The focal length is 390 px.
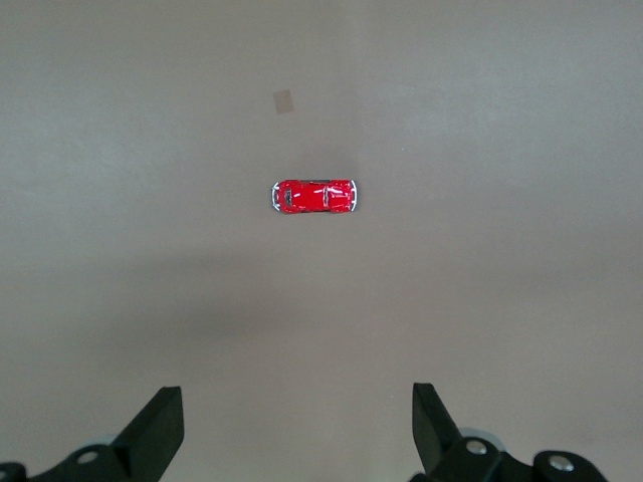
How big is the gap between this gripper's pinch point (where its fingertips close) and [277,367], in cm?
46.2

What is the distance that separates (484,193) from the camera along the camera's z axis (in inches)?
21.67

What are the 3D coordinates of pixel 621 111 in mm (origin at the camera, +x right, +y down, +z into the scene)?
(404, -182, 526)

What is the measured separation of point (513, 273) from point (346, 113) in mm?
337

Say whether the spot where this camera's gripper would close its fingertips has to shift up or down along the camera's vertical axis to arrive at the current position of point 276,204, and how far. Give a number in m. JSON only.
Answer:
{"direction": "up", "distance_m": 0.120}

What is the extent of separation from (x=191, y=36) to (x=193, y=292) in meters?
0.355

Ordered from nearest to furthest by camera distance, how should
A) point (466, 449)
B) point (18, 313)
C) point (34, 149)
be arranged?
point (466, 449)
point (34, 149)
point (18, 313)

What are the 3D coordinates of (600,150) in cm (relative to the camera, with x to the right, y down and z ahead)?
(38.3, -13.3, 53.6)

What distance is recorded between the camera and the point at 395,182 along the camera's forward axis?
0.550 meters

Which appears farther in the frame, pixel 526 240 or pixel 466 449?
pixel 526 240

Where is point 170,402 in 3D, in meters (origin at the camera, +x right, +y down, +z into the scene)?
(-0.056, 0.057, 0.140)

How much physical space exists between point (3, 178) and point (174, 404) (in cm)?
58.7

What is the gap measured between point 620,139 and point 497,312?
11.56 inches

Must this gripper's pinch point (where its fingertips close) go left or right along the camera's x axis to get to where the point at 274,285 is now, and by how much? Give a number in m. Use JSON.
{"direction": "left", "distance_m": 0.064}

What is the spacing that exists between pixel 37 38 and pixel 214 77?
0.236 m

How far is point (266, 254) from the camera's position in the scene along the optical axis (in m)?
0.572

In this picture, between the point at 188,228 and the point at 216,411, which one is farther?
the point at 216,411

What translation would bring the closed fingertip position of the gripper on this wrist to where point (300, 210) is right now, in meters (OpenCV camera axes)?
(-0.022, -0.111, 0.375)

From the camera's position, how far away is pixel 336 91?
1.730 ft

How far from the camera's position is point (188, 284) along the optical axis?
579mm

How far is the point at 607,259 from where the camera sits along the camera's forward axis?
56.7 cm

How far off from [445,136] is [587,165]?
8.05 inches

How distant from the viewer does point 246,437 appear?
627mm

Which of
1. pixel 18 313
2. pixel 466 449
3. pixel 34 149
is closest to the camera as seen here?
pixel 466 449

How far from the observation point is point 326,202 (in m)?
0.531

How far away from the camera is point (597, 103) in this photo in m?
0.524

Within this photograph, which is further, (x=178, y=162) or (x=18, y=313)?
(x=18, y=313)
